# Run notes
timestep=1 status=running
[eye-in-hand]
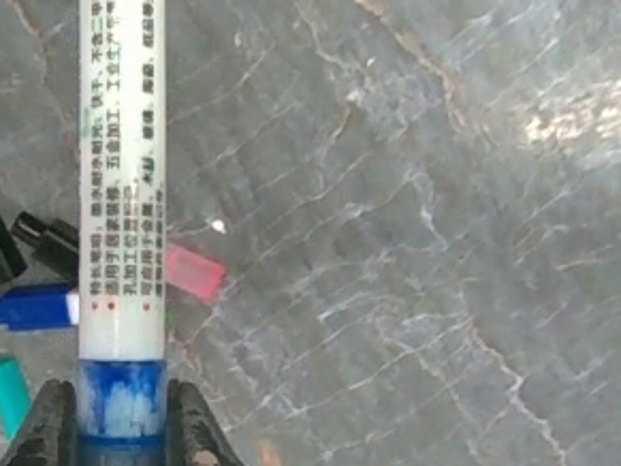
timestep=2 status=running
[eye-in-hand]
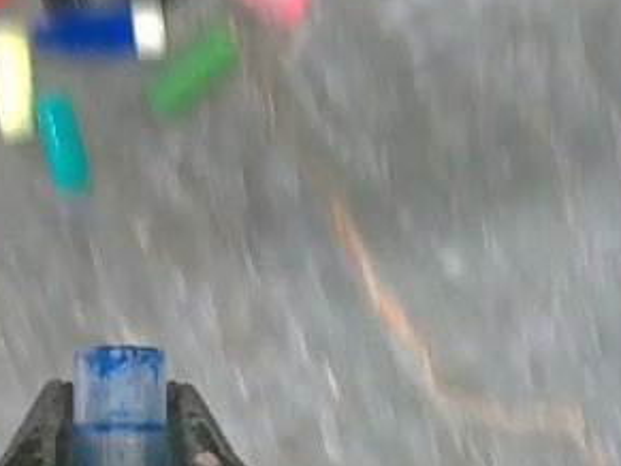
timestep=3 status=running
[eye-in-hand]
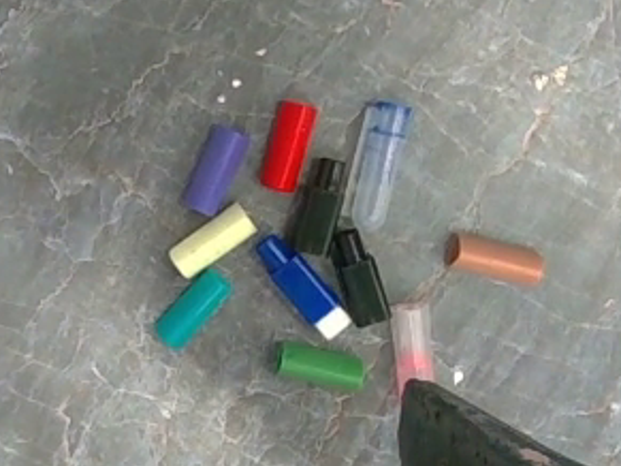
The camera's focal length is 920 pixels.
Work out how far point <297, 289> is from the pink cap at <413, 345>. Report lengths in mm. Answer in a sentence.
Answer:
From point <297, 289> to the pink cap at <413, 345> it is 45 millimetres.
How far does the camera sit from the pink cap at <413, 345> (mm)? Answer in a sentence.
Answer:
From the lens, the pink cap at <413, 345> is about 334 millimetres away.
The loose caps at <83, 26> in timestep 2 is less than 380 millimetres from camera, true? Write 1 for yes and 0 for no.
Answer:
1
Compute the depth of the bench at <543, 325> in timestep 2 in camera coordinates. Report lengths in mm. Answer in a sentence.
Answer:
Judging by eye, the bench at <543, 325> in timestep 2 is 306 millimetres from the camera.
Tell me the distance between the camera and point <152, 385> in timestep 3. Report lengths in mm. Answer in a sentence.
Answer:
Looking through the camera, point <152, 385> in timestep 3 is about 334 millimetres away.
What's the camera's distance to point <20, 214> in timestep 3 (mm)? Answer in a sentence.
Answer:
Point <20, 214> in timestep 3 lies at roughly 320 millimetres from the camera.
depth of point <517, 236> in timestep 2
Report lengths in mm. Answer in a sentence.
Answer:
Measured from the camera, point <517, 236> in timestep 2 is 299 millimetres away.
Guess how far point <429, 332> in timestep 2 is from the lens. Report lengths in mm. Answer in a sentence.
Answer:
Point <429, 332> in timestep 2 is at a depth of 310 millimetres.
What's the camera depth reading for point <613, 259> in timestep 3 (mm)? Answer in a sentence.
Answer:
Along the camera's viewing axis, point <613, 259> in timestep 3 is 350 millimetres out.
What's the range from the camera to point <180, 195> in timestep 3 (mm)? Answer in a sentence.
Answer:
From the lens, point <180, 195> in timestep 3 is about 327 millimetres away.
